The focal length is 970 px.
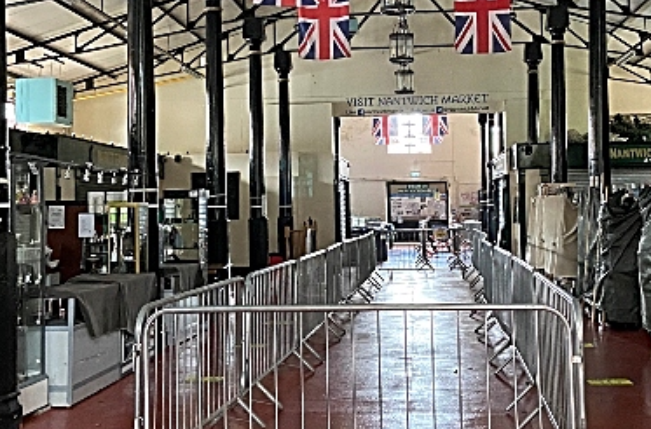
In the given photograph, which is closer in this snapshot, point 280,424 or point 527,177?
point 280,424

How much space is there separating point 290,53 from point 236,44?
8.79 ft

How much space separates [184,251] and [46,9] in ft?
24.9

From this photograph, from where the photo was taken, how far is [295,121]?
105 ft

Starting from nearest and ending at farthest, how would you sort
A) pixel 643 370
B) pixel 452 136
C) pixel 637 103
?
pixel 643 370 < pixel 637 103 < pixel 452 136

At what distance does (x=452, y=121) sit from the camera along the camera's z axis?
45345 mm

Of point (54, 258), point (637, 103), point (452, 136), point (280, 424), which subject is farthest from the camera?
point (452, 136)

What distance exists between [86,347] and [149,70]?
4759 mm

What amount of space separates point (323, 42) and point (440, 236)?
28.3 m

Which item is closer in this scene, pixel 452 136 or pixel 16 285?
pixel 16 285

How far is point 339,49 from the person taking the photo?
51.1ft

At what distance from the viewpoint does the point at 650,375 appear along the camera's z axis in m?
10.2

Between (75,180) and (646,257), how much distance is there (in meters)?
9.42

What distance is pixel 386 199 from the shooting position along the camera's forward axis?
45.1 m

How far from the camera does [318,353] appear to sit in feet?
39.9

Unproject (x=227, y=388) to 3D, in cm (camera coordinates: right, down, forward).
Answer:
(-75, 134, 753)

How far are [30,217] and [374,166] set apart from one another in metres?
37.0

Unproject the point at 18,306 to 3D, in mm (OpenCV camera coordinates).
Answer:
(-2601, 774, 8311)

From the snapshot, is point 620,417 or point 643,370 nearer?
point 620,417

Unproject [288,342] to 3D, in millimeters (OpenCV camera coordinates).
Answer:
(-376, 1321, 10070)

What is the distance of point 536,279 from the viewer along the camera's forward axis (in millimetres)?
7607

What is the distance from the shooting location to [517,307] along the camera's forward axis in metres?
5.31

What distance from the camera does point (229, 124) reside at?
32.0 meters
